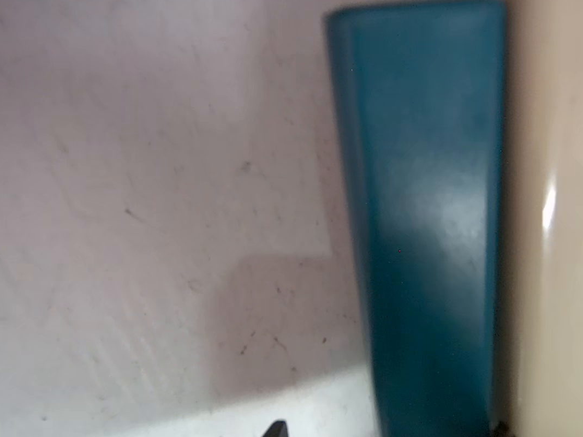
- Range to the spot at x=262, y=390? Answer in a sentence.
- The spot at x=262, y=390 appears at a camera distance of 4.4 inches.
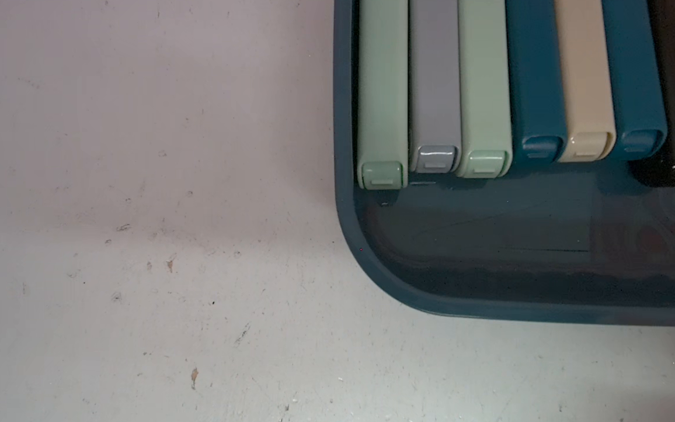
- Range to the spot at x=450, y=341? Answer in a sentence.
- The spot at x=450, y=341 appears at a camera distance of 9.0 inches.
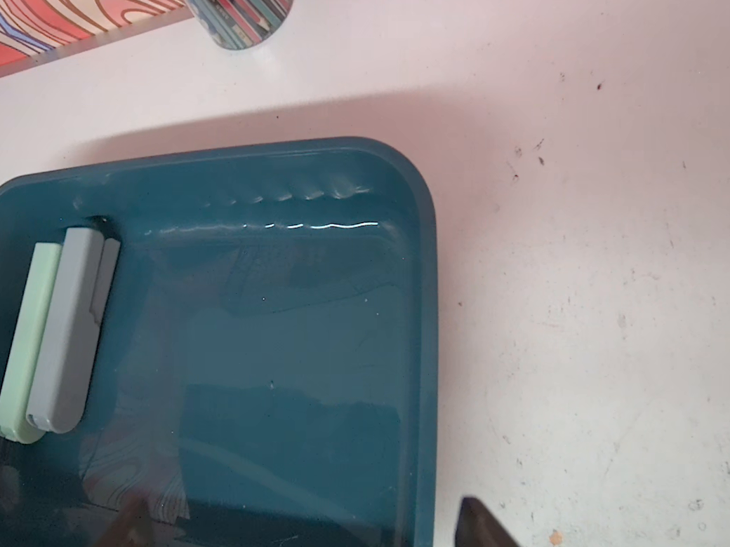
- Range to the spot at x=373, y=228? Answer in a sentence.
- The spot at x=373, y=228 appears at a camera distance of 12.6 inches.
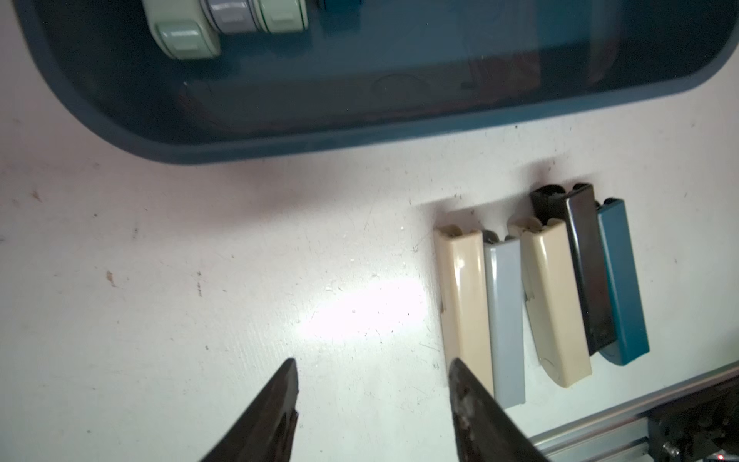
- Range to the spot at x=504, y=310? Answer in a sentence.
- The spot at x=504, y=310 appears at a camera distance of 7.4 inches.
